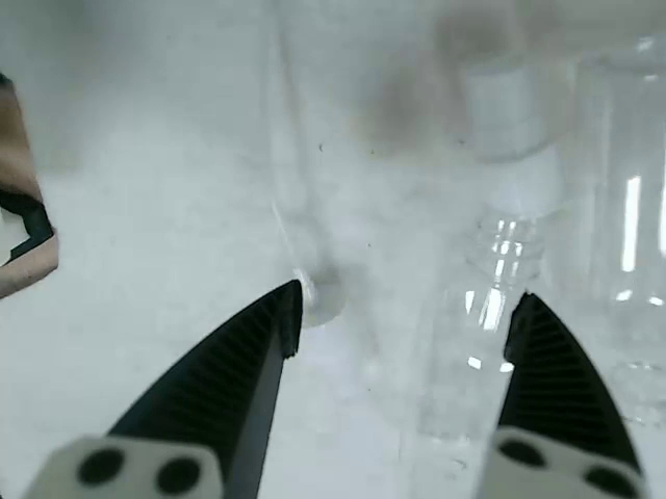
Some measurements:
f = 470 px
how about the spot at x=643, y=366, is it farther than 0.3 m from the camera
No.

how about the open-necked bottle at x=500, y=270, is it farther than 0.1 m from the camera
Yes.

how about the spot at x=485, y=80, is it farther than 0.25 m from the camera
No.

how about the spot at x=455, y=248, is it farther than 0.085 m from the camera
Yes.

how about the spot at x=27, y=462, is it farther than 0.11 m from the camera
Yes.

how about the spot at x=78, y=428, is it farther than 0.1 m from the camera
Yes.

